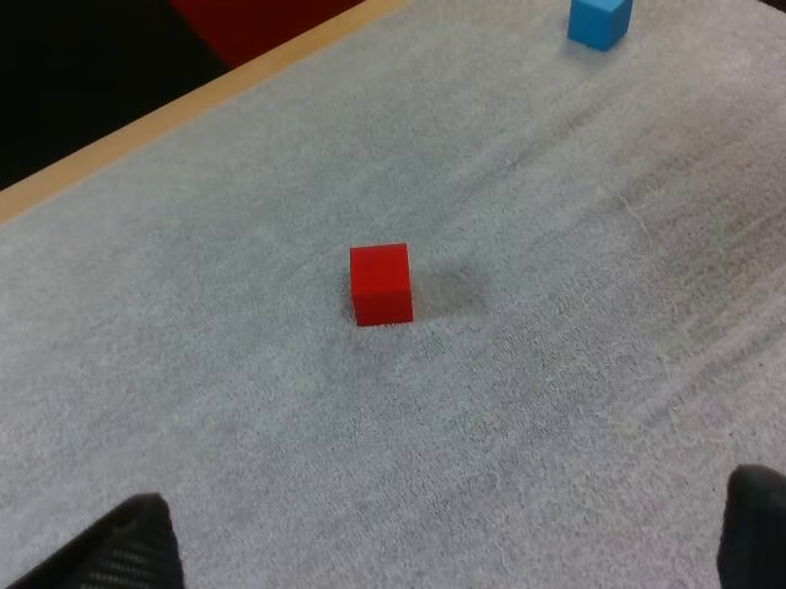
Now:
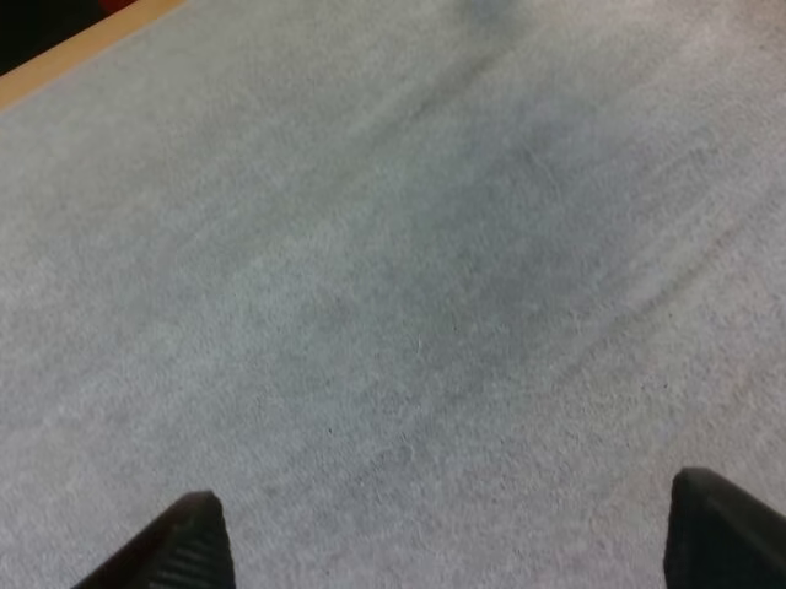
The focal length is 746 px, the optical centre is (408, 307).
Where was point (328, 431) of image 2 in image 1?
[418, 454]
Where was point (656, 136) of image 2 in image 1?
[750, 192]
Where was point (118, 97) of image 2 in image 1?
[241, 142]
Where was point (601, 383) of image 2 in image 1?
[688, 427]
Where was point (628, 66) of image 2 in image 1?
[723, 125]
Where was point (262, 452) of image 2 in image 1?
[355, 469]
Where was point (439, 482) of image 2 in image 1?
[523, 511]
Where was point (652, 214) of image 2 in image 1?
[745, 266]
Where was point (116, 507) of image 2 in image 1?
[220, 510]
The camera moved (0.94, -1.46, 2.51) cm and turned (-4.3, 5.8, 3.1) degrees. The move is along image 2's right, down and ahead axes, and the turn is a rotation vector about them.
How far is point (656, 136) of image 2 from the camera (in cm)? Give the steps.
Same point in image 1: (750, 192)
Lens distortion: small
Corrected for the turn = (750, 192) rotated by (4.3, -5.8, -3.1) degrees = (659, 124)
Shift in y = 124 − 136 = -12 px
Pixels from centre = 124 − 307 = -183 px
Depth = (focal length × move down − pixels from centre × move ahead) / shift = (746 × (-1.46) − (-183) × 2.51) / (-12) = (-1089.16 − (-459.33)) / (-12) = -629.83 / (-12) = 52.5 cm
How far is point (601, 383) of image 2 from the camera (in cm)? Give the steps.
Same point in image 1: (688, 427)
Lens distortion: small
Corrected for the turn = (688, 427) rotated by (4.3, -5.8, -3.1) degrees = (607, 355)
Shift in y = 355 − 383 = -28 px
Pixels from centre = 355 − 307 = 48 px
Depth = (focal length × move down − pixels from centre × move ahead) / shift = (746 × (-1.46) − 48 × 2.51) / (-28) = (-1089.16 − 120.48) / (-28) = -1209.64 / (-28) = 43.2 cm
